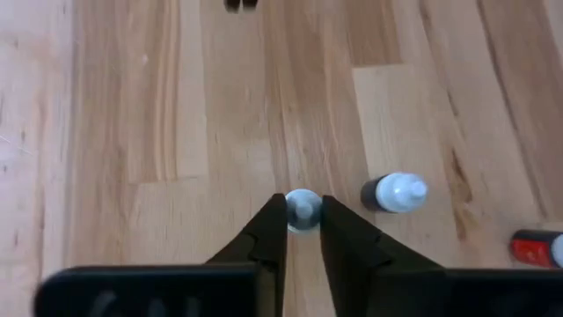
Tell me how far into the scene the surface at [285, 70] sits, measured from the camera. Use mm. 169
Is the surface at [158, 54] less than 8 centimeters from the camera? No
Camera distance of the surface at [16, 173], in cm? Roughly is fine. 15
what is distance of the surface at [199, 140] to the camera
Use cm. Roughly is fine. 16
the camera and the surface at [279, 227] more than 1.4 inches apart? Yes
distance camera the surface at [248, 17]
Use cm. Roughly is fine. 17
